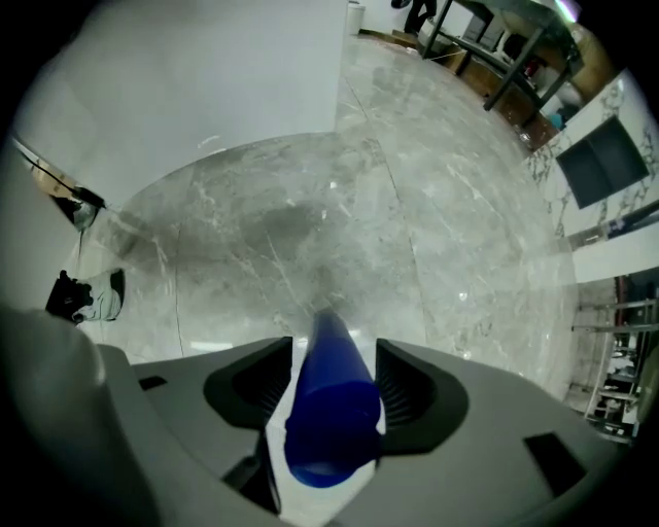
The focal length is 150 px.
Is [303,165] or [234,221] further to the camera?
[303,165]

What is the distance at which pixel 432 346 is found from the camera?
0.695 feet

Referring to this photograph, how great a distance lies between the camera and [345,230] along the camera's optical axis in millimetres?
237

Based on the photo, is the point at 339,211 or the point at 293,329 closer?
the point at 293,329

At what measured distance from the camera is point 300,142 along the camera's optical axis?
263 mm

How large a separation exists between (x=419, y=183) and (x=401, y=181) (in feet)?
0.138

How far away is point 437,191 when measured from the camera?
26.5cm

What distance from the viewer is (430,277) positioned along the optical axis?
232 mm

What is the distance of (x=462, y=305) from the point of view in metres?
0.226

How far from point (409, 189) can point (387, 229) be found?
0.100 m

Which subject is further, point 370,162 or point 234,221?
point 370,162

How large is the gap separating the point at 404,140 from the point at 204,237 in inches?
18.04

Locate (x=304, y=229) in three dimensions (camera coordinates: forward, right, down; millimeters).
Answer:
(233, -44, -52)

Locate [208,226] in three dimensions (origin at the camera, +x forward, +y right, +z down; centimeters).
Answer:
(22.3, -21.5, -6.3)

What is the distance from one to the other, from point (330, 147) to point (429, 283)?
0.311m

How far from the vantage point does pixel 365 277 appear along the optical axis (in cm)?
22.6

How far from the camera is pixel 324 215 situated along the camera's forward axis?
0.239 m
